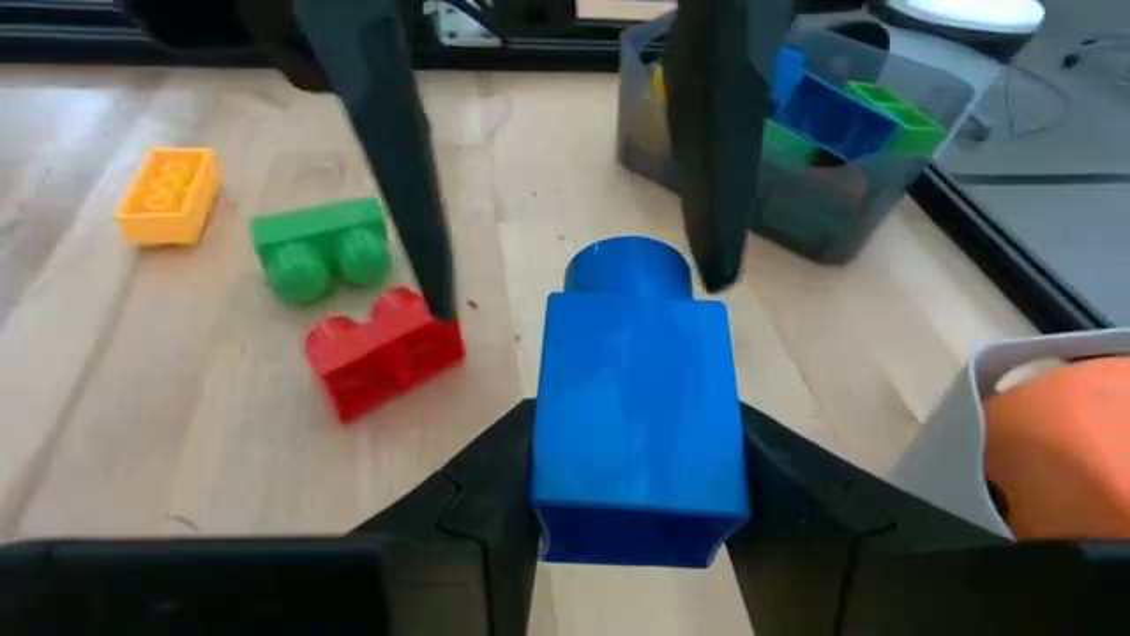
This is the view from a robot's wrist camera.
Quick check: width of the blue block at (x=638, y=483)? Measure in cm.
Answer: 3.1
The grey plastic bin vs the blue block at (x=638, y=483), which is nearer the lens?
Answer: blue block
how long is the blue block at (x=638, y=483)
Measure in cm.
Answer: 5.9
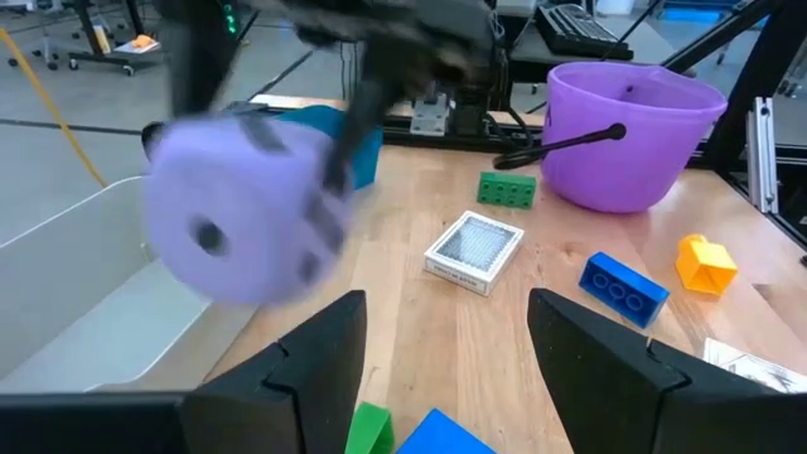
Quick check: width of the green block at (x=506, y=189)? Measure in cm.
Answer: 3.6
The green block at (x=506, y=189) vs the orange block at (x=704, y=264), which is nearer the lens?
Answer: orange block
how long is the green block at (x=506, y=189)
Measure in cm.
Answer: 6.1
